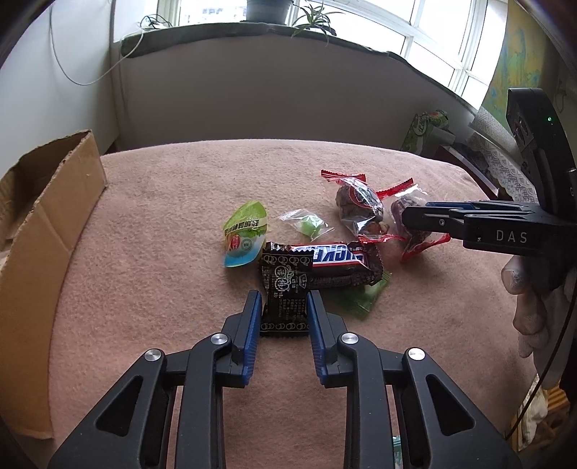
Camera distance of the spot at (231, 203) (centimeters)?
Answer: Close to 18.0 centimeters.
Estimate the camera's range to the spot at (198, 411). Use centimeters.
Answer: 4.4 centimeters, roughly.
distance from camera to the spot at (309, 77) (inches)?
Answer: Maybe 21.4 inches.
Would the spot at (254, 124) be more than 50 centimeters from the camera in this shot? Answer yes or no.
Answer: yes
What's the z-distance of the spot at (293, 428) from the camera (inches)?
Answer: Looks like 3.3 inches.
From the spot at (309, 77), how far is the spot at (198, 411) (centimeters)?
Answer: 74.6 centimeters or so.
